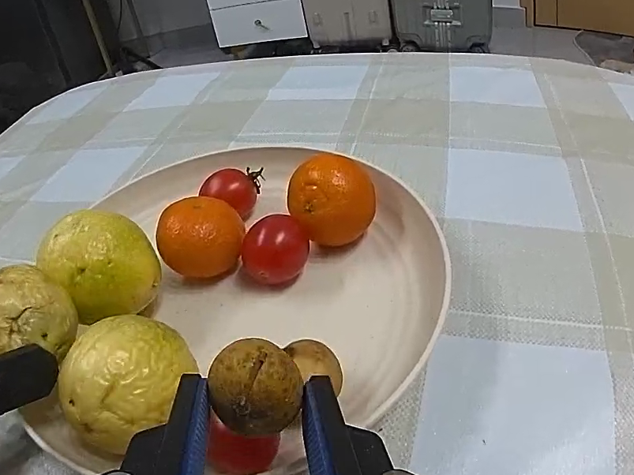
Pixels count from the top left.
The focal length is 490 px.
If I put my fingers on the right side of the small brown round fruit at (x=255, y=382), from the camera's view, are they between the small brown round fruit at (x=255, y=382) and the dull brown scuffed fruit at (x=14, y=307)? no
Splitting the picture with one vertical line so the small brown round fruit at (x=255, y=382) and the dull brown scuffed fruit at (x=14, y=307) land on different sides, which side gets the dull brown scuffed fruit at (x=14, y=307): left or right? left
